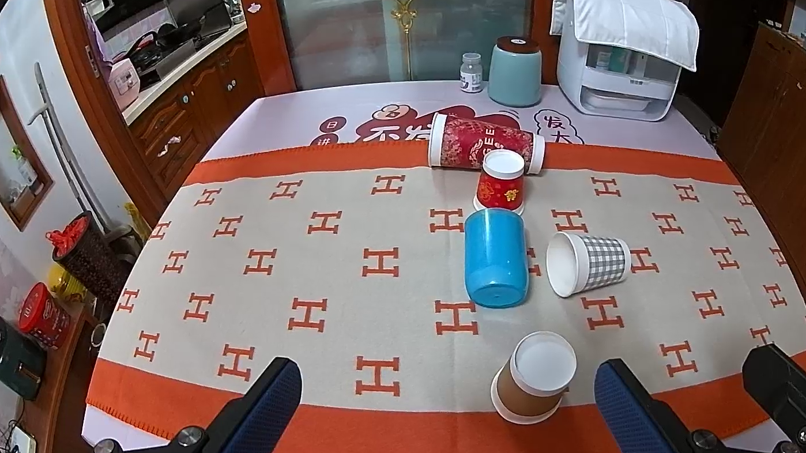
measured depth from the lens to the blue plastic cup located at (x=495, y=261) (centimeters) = 39.9
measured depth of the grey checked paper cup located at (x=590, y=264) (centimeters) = 38.9
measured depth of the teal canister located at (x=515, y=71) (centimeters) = 67.3
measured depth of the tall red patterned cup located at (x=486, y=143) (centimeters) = 53.2
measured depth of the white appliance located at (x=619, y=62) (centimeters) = 63.1
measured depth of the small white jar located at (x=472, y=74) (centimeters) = 75.3
